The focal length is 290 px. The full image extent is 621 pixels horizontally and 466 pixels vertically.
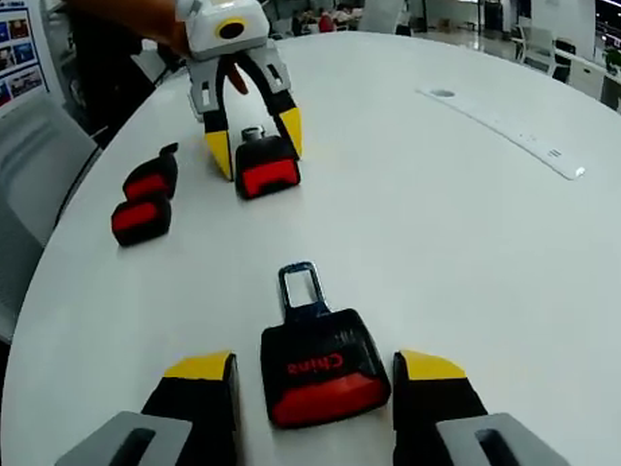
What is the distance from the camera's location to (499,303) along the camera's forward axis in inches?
5.36

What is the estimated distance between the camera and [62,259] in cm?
21.9

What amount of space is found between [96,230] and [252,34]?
25.5 centimetres

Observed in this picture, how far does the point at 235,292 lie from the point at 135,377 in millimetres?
84

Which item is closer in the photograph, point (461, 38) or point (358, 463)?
point (358, 463)

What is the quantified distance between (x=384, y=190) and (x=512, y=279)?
0.123 metres

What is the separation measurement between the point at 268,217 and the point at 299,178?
0.143 ft

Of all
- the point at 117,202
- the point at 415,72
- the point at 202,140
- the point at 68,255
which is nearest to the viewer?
the point at 68,255

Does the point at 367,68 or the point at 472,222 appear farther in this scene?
the point at 367,68

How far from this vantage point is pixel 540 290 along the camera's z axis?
0.441 ft

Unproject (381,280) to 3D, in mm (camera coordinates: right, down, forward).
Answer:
(42, 28, 163)

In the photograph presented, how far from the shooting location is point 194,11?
0.588ft

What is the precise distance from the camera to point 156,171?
9.61 inches

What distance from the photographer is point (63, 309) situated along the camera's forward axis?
6.65 inches

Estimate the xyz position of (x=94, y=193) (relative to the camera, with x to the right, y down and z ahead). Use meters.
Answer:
(-0.303, -0.056, 0.315)

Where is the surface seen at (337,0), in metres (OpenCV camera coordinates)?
(0.648, -5.212, 4.811)

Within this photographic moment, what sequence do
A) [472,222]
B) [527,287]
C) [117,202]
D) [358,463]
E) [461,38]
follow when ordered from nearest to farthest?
[358,463], [527,287], [472,222], [117,202], [461,38]

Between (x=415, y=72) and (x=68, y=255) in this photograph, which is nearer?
(x=68, y=255)

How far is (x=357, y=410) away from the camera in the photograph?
0.092 m

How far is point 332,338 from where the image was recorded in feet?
0.358

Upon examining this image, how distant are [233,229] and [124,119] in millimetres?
1246

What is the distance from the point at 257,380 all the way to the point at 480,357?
11.4 cm

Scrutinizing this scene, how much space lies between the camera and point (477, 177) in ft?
0.739
